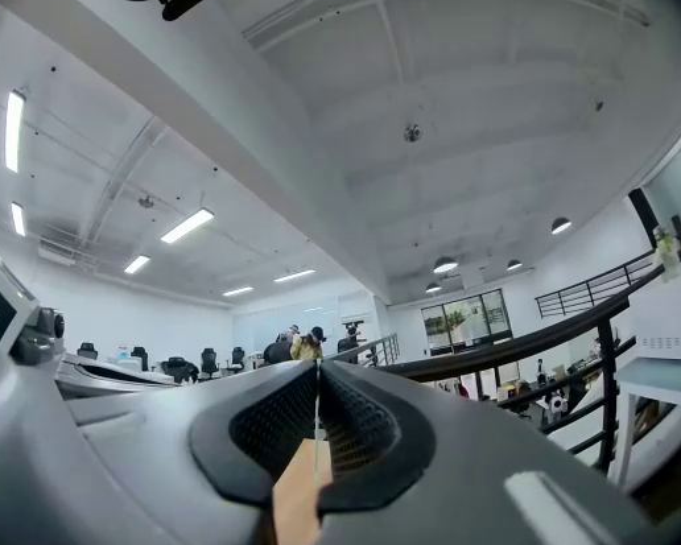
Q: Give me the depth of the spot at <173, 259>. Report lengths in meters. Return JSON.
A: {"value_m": 4.53}
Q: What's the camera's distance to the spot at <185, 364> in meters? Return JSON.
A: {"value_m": 2.76}
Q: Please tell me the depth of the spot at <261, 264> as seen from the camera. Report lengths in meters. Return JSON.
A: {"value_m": 5.82}
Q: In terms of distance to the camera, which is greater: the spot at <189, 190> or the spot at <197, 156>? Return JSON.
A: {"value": "spot at <189, 190>"}
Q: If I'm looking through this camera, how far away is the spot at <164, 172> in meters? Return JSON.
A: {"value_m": 2.21}
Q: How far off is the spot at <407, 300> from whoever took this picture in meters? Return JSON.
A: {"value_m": 6.99}
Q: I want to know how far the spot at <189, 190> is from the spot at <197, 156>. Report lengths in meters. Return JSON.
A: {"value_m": 0.80}
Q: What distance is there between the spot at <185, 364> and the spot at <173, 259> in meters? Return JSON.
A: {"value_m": 3.35}
